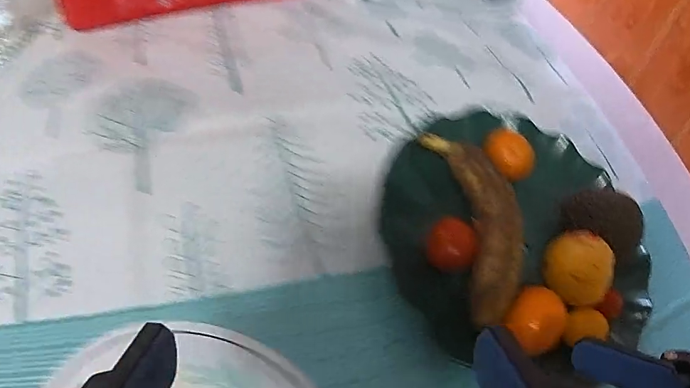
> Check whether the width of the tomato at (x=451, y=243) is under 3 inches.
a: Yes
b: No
a
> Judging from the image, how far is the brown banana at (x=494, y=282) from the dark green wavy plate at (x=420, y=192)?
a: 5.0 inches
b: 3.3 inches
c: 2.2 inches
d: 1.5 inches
b
